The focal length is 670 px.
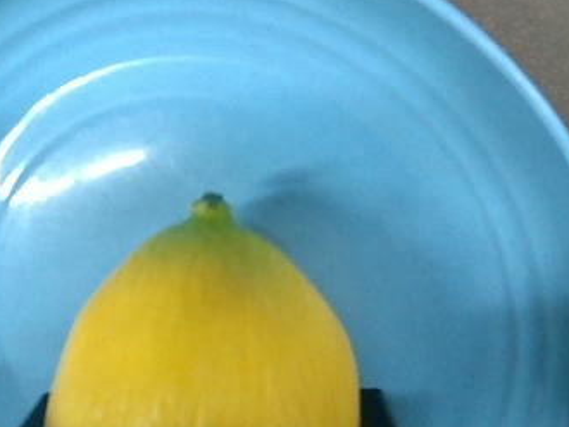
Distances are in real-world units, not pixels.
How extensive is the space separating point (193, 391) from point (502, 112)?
77 millimetres

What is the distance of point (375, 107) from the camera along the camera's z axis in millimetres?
141

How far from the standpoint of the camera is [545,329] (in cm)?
14.3

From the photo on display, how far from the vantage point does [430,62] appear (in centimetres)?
13.1

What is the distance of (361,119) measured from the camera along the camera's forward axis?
143 mm

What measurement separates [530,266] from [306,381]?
0.056m

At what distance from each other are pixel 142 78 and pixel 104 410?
0.076m

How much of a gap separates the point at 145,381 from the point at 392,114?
0.239 ft

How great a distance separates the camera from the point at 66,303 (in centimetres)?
16.8

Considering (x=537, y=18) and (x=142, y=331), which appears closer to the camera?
(x=142, y=331)

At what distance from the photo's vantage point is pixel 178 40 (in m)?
0.146

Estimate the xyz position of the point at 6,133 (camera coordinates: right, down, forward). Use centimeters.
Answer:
(-6.8, -2.0, 15.9)

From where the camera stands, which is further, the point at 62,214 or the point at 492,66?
the point at 62,214

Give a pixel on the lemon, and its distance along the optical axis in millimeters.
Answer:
(202, 420), 106 millimeters

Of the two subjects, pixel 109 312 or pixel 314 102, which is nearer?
pixel 109 312

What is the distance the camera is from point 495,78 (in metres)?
0.125

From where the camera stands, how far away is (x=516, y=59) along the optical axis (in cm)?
14.6

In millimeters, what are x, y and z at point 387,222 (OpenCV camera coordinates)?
(22, 2, 148)
